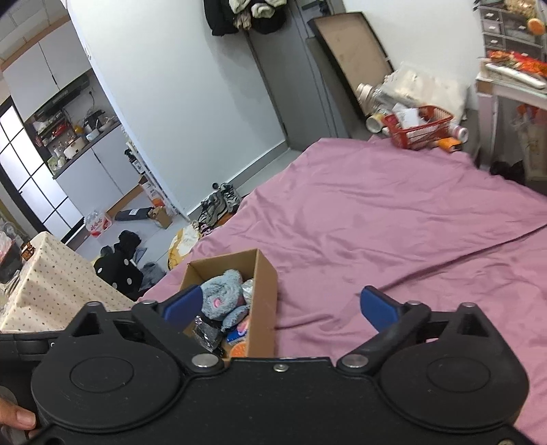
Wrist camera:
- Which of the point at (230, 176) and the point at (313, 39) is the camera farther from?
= point at (230, 176)
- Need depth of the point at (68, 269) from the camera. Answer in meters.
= 0.6
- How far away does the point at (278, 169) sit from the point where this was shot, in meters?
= 1.7
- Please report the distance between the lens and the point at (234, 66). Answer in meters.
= 1.4
